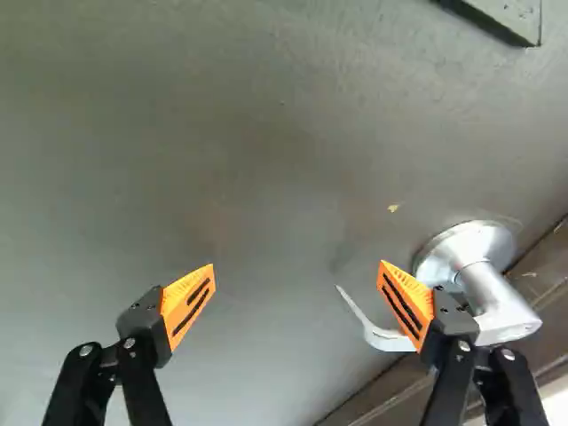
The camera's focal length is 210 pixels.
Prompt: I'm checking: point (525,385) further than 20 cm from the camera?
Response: no

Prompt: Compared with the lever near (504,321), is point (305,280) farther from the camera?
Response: yes

